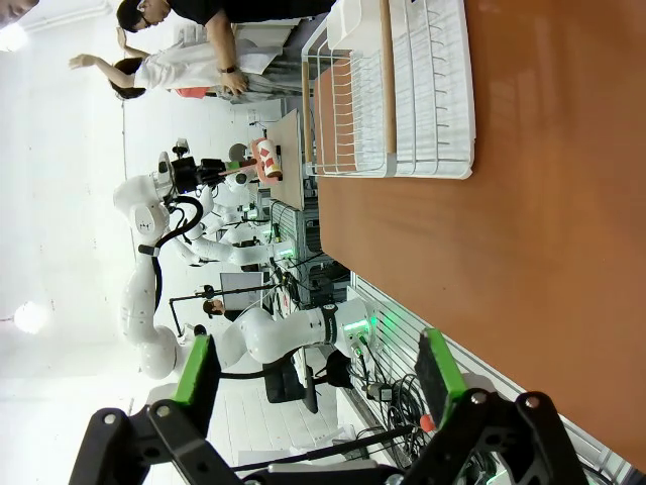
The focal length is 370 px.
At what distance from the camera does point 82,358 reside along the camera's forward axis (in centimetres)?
310.5

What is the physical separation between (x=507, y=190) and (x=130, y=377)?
3452 millimetres

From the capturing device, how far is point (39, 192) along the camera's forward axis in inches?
110.92

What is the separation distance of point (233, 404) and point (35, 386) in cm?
213.2

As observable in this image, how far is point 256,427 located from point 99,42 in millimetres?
3833

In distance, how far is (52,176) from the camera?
2.834m

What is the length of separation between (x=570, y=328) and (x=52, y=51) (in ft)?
14.296

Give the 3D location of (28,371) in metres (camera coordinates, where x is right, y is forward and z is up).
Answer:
(-3.127, 2.808, -1.289)

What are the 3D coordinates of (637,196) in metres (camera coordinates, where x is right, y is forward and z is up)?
(0.305, 0.258, 0.052)

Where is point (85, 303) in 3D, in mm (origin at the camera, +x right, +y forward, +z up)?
(-2412, 3127, -545)

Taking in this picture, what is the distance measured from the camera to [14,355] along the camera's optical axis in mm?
2959

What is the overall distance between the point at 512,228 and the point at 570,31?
10.73 inches

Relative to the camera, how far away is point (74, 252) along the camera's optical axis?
118.91 inches

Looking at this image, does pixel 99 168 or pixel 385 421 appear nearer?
pixel 385 421

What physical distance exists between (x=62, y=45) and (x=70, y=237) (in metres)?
2.008

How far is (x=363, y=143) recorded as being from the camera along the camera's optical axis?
32.53 inches

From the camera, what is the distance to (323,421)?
2.585 meters

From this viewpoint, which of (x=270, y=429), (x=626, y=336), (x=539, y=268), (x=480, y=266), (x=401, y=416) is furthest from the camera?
(x=270, y=429)

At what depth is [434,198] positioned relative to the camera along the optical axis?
65.0cm

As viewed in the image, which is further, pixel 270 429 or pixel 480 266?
pixel 270 429

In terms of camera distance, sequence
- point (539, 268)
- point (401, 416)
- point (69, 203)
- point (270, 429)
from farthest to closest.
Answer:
1. point (69, 203)
2. point (270, 429)
3. point (401, 416)
4. point (539, 268)

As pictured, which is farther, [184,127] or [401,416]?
[184,127]

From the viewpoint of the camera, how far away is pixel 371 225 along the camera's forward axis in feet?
3.117
